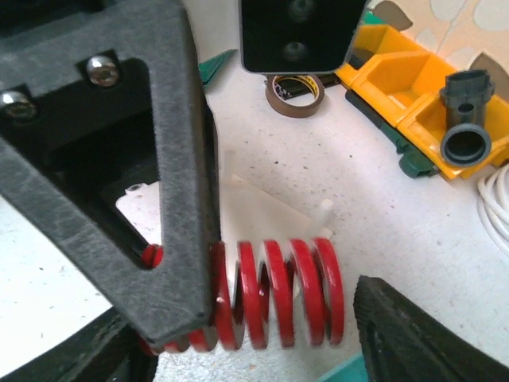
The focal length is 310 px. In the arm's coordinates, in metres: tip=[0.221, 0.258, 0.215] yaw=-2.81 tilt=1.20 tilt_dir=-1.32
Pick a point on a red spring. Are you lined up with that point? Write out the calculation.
Red spring: pixel (228, 321)
Where the gripper would land if it went straight down: (255, 296)
Offset right in the image ≈ -0.009 m
Offset up in the image ≈ -0.014 m
Image right, in the arm's axes = (cos(yaw), sin(yaw)) = (cos(-2.81), sin(-2.81)) = (-0.946, -0.326)
Image up, in the arm's axes = (-sin(yaw), cos(yaw)) = (0.326, -0.946)
Move = offset right × image right + offset up × image up = -0.009 × (-0.946, -0.326) + (-0.014) × (0.326, -0.946) = (0.004, 0.016) m
Target = tip + move = (0.221, 0.258) + (0.004, 0.016) = (0.225, 0.274) m
Distance to move = √(0.004² + 0.016²) = 0.016 m
Lined up (within 0.02 m)? 0.016 < 0.02, so yes
